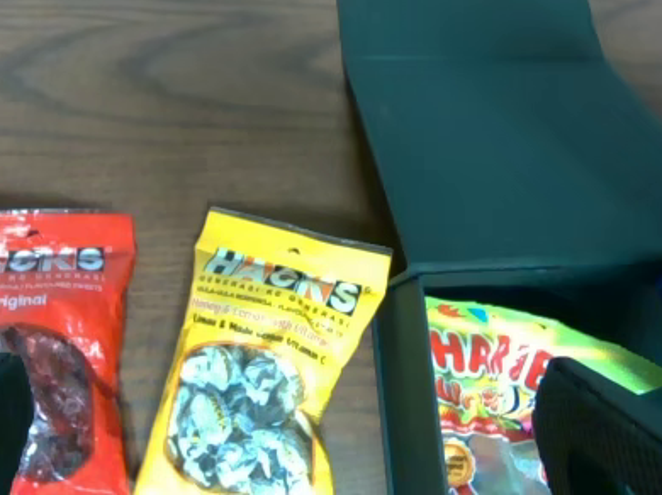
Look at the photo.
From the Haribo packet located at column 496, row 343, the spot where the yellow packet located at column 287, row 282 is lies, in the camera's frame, 11 cm to the left, 3 cm up and 0 cm forward.
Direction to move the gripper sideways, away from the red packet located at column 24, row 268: right.
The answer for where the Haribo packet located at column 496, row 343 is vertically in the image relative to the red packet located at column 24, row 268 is down.
